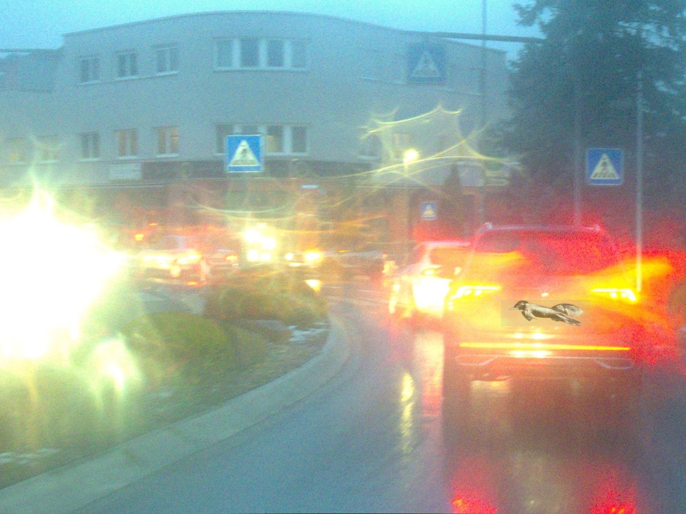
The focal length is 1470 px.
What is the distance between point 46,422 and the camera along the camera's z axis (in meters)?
9.24

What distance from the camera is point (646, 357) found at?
12.3 meters

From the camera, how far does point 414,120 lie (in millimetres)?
67057

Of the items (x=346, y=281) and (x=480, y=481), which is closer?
(x=480, y=481)

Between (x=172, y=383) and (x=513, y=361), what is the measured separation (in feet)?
10.1

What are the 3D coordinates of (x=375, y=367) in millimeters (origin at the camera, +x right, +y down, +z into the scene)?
(374, 1272, 17000)

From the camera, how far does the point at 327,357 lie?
16.4 meters

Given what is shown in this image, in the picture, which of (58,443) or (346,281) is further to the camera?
(346,281)

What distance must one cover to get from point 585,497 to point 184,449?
155 inches

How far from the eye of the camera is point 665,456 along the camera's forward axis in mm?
12281

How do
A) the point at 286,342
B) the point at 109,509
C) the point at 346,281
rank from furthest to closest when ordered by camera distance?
the point at 346,281 → the point at 286,342 → the point at 109,509

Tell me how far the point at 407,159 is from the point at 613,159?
36704 mm

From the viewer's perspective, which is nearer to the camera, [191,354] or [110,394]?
[110,394]

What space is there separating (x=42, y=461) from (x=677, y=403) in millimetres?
5753

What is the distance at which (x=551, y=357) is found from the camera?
1232 centimetres

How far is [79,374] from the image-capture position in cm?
1107

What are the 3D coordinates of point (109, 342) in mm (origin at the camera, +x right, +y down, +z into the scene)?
(-1858, 676, 11687)

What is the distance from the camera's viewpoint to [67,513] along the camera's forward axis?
25.8ft

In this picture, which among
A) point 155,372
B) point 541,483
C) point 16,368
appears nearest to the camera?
point 155,372

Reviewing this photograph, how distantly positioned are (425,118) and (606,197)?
38.1 meters

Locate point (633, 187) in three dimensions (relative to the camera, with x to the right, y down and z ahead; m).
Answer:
(5.98, -1.42, 30.23)

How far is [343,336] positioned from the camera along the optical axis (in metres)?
20.5

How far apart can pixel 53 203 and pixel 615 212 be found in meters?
45.4
